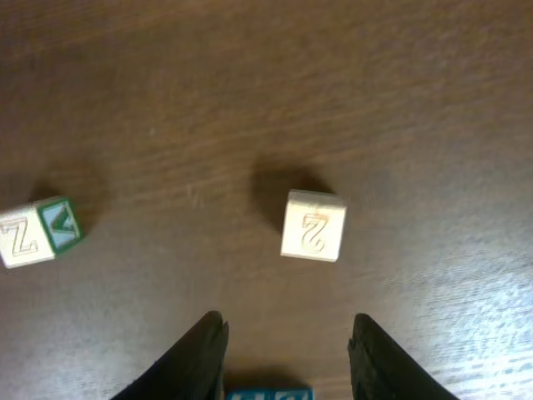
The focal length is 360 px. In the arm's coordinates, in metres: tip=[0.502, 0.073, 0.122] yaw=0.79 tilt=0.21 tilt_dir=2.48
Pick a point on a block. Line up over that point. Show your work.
Block: pixel (314, 218)
Spot straight below the gripper: (291, 226)
Gap right in the image ~ 0.013 m
Gap up in the image ~ 0.004 m
Image right, in the arm's axes = (cos(yaw), sin(yaw)) = (cos(0.79), sin(0.79)) = (0.704, 0.710)
Image up, in the arm's axes = (-sin(yaw), cos(yaw)) = (-0.710, 0.704)
Move = gap right * image right + gap up * image up = 0.013 * (0.704, 0.710) + 0.004 * (-0.710, 0.704) = (0.006, 0.012) m
Goal = tip + move = (0.502, 0.073) + (0.006, 0.012) = (0.508, 0.085) m
Length of the move = sqrt(0.006**2 + 0.012**2) = 0.013 m
Lined up to begin with (within 0.02 m)? 0.013 < 0.02, so yes
